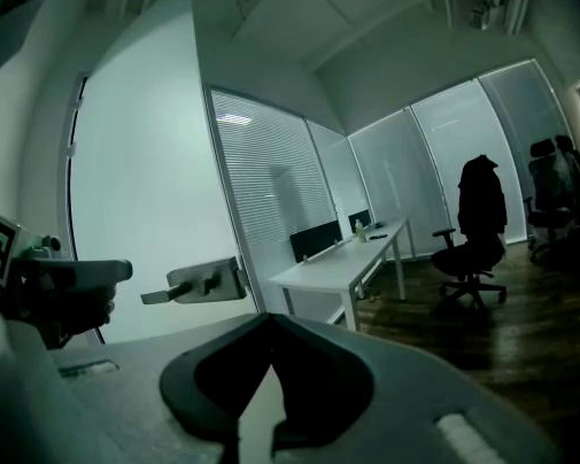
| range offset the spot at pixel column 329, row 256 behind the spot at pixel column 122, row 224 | 756 millimeters |
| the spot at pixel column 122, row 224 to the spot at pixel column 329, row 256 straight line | 1361 millimeters |
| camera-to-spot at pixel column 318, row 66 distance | 2270 millimeters |
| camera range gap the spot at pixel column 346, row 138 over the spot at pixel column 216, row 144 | 1593 millimeters |
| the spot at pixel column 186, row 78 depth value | 889 millimeters |
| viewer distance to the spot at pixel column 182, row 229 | 826 millimeters |
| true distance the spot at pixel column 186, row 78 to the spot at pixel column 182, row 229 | 1151 millimeters |
